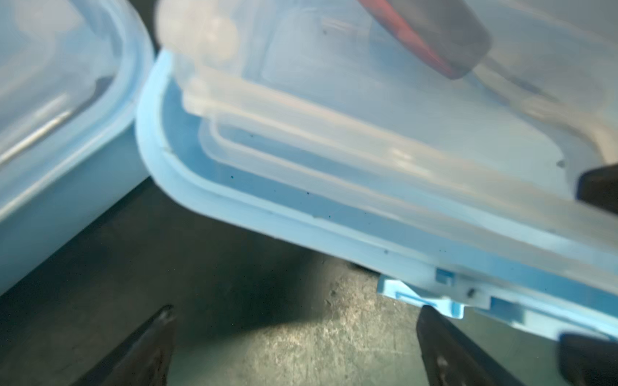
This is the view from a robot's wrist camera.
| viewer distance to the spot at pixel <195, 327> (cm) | 13 |
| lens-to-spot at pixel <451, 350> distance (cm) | 8 |
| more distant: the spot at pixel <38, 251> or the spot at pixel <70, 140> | spot at pixel <38, 251> |
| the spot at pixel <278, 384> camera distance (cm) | 14 |
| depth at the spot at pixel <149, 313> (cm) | 13 |
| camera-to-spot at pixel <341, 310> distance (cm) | 15 |
